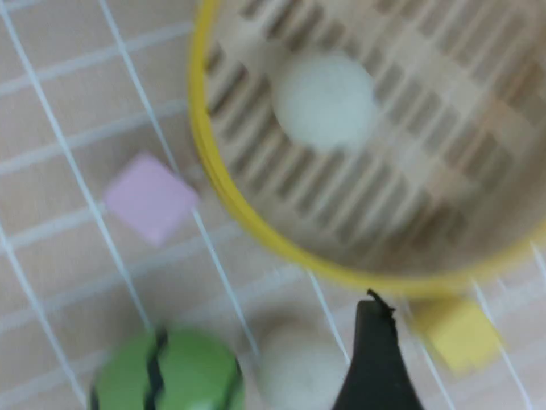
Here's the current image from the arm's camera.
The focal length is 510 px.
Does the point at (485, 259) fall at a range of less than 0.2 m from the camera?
no

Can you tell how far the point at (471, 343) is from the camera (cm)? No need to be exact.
29 cm

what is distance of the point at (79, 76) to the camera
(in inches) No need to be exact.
11 in

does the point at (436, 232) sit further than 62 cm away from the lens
no

